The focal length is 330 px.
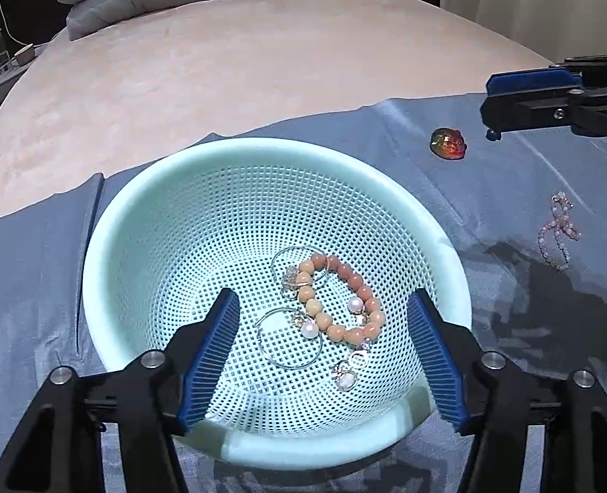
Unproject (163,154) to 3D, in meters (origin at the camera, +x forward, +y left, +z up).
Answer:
(0.354, 0.164, 0.104)

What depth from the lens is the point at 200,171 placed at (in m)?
0.214

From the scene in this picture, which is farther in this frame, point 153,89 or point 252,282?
point 153,89

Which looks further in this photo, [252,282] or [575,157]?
[575,157]

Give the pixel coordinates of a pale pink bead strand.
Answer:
(558, 231)

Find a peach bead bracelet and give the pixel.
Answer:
[341,299]

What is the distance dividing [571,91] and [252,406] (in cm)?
23.4

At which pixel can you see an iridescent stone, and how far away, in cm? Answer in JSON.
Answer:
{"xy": [448, 142], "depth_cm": 34.9}

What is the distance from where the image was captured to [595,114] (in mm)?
86

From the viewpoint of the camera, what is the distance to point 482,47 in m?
0.621

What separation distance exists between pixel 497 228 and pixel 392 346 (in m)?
0.171

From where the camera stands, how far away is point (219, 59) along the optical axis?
52.3cm

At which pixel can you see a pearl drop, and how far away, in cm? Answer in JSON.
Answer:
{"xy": [310, 330], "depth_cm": 22.0}

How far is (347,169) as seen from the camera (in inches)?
9.22

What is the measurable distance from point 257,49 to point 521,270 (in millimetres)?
578

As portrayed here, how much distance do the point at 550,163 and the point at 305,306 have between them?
379 millimetres

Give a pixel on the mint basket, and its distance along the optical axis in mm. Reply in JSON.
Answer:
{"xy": [127, 204], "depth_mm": 170}

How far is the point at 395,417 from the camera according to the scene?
123 millimetres

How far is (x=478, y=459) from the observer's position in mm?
48

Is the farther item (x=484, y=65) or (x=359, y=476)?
(x=484, y=65)

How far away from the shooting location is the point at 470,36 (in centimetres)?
67.2

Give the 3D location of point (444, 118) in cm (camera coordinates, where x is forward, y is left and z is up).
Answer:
(39.8, -19.1, 17.0)
